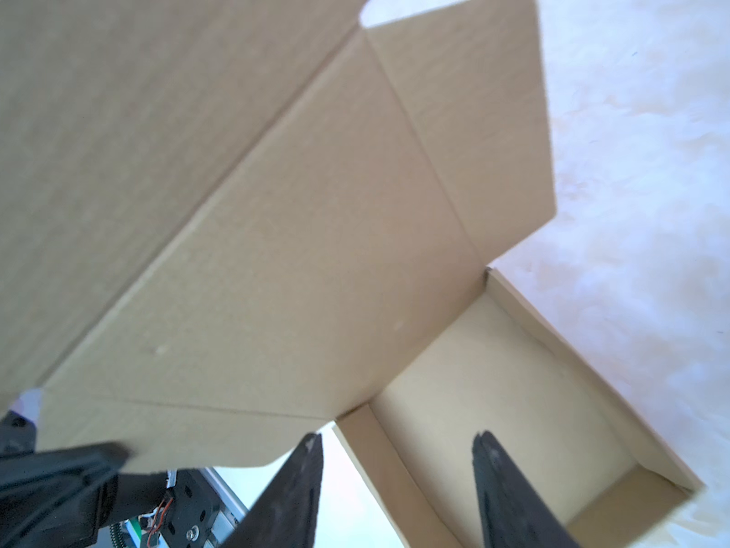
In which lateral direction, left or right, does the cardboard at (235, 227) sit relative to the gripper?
left
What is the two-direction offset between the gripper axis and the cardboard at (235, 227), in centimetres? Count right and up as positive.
-4.5, 5.9
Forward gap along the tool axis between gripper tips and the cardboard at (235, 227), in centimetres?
2.4
